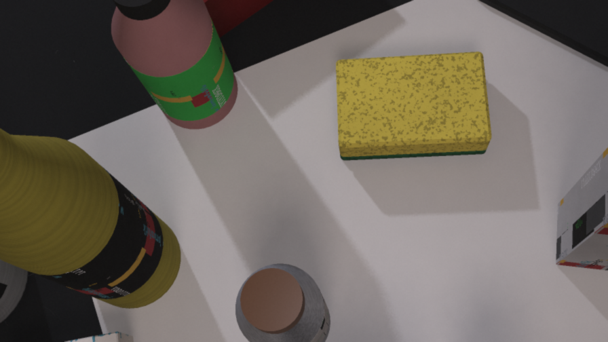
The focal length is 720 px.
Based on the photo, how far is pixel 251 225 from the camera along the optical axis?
45.2 centimetres

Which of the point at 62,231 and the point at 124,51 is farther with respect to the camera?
the point at 124,51

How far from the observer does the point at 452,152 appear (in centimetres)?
44.9

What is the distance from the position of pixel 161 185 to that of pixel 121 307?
0.08 meters

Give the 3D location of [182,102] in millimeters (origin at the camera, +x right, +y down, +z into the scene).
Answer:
(-74, -41, 435)

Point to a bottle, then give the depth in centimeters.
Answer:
[281, 307], 34.2 centimeters

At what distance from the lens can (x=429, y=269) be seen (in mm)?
433

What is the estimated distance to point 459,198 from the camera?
1.459ft

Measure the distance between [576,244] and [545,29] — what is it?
0.16 m

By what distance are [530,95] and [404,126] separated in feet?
0.30

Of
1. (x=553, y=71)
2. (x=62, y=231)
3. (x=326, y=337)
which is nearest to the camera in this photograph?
(x=62, y=231)

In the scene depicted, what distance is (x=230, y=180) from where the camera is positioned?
0.46 meters

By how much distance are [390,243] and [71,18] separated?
0.28 m

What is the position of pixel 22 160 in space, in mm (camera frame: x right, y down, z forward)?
(-108, -4, 278)

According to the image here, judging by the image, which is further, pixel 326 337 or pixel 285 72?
pixel 285 72

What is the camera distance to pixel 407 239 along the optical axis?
0.44 m

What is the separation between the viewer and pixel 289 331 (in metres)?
0.35

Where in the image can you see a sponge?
(412, 106)

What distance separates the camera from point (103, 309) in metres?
0.44
